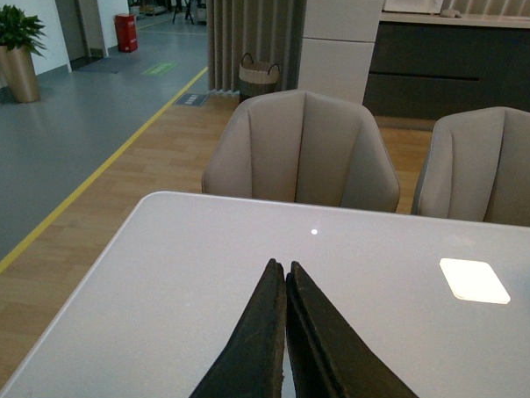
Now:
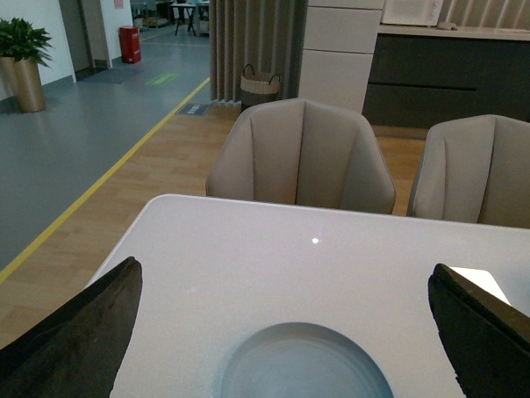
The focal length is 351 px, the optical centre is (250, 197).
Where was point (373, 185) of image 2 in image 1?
[376, 181]
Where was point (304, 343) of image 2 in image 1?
hidden
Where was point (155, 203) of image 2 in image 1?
[148, 201]
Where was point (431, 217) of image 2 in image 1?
[436, 215]
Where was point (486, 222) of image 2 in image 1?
[494, 221]
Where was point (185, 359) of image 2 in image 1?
[178, 372]
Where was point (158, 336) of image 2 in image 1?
[149, 346]
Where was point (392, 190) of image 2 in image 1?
[396, 186]
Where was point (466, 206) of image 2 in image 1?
[472, 204]
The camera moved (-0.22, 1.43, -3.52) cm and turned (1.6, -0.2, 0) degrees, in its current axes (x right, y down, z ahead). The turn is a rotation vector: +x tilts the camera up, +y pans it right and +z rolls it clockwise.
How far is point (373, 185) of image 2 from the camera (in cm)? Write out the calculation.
Match in image 1: (376, 181)
Lens distortion: small
Without the rotation = (376, 181) rotated by (-1.6, 0.2, 0) degrees = (377, 191)
Shift in y = 191 − 185 = 6 px, too small to triangulate
Depth ≈ 85.9 cm
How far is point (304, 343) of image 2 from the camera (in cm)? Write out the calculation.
Match in image 1: hidden, so can't triangulate
Depth ≈ 46.9 cm
